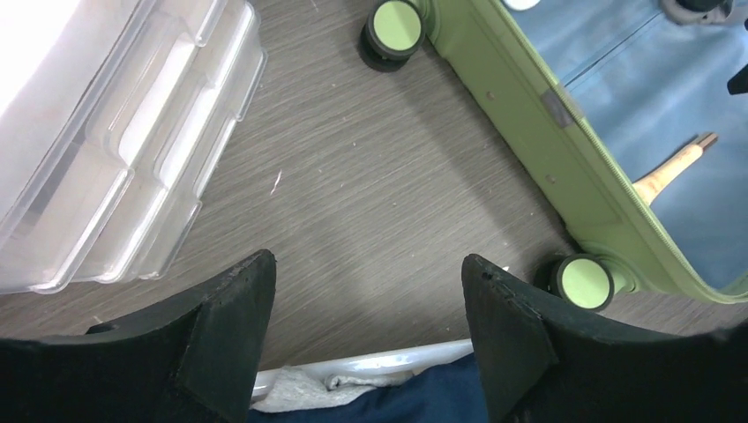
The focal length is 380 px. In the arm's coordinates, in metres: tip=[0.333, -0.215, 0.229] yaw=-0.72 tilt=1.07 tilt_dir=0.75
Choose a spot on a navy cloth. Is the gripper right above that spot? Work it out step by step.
Navy cloth: at (440, 397)
Going straight down, the gripper lands at: (330, 274)
Gap right in the image ~ 0.061 m
Gap up in the image ~ -0.078 m
Image right, in the arm's axes = (cos(yaw), sin(yaw)) = (cos(-0.72), sin(-0.72)) = (0.752, -0.659)
Image up, in the arm's axes = (-sin(yaw), cos(yaw)) = (0.659, 0.752)
Move = gap right * image right + gap up * image up = 0.061 * (0.752, -0.659) + (-0.078) * (0.659, 0.752) = (-0.006, -0.099) m
Target = tip + move = (0.333, -0.215) + (-0.006, -0.099) = (0.327, -0.314) m
Distance to move = sqrt((-0.006)**2 + (-0.099)**2) = 0.099 m
Lined up (within 0.02 m)? 0.099 >= 0.02, so no
